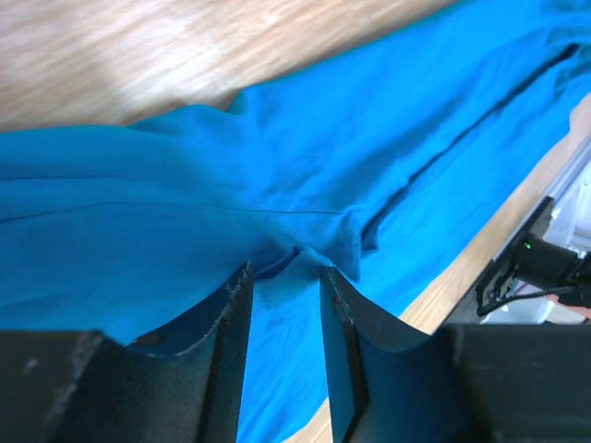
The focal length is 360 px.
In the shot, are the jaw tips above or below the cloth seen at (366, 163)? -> below
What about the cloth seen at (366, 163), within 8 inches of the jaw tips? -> yes
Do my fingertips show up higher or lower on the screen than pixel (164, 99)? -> lower
